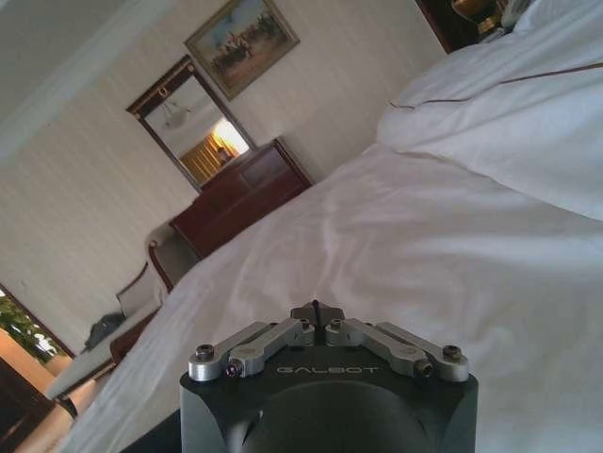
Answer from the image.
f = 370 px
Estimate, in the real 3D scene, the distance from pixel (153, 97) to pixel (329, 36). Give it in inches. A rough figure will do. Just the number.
65
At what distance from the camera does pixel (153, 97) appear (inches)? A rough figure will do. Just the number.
130
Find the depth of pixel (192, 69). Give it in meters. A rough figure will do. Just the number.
3.22
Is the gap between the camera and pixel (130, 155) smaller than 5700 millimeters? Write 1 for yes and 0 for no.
1
